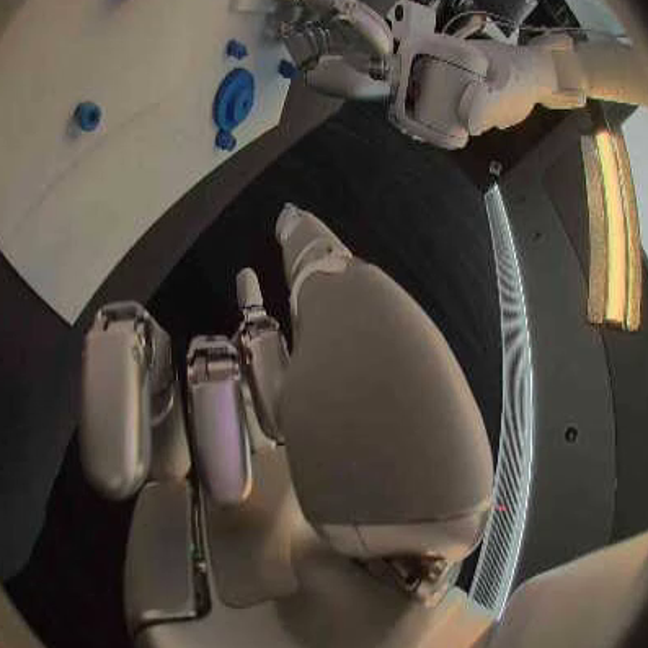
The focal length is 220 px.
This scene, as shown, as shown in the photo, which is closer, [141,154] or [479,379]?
[141,154]

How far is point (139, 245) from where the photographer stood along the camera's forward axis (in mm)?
192

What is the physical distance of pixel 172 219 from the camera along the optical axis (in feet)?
0.754

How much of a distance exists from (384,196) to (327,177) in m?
0.365

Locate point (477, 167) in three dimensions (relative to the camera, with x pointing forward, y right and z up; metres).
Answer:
(2.148, 1.996, 1.582)

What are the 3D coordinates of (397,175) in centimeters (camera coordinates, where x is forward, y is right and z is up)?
(134.0, 51.8, 81.8)

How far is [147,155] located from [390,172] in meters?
1.514

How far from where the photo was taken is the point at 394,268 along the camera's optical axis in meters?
1.053

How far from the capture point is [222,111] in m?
0.176

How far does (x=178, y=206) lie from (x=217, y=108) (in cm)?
11.4

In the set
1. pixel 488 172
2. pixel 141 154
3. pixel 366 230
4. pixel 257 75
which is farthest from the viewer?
pixel 488 172

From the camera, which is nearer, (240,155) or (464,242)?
(240,155)

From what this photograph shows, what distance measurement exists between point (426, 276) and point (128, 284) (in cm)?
124.4

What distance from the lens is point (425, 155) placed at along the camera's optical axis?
165.6cm

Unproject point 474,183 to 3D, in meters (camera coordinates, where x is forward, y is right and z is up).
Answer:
(2.029, 1.780, 1.293)

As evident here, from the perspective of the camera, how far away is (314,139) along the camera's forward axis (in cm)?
115.0

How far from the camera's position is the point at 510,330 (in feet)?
4.217

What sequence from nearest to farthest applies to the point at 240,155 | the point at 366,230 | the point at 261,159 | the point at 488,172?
the point at 240,155 → the point at 261,159 → the point at 366,230 → the point at 488,172

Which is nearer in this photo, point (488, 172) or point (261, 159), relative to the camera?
point (261, 159)

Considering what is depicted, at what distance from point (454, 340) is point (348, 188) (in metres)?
0.882

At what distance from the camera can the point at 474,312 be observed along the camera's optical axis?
1.225m

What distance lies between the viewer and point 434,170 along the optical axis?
1.637 metres

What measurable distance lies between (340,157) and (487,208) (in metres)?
1.966
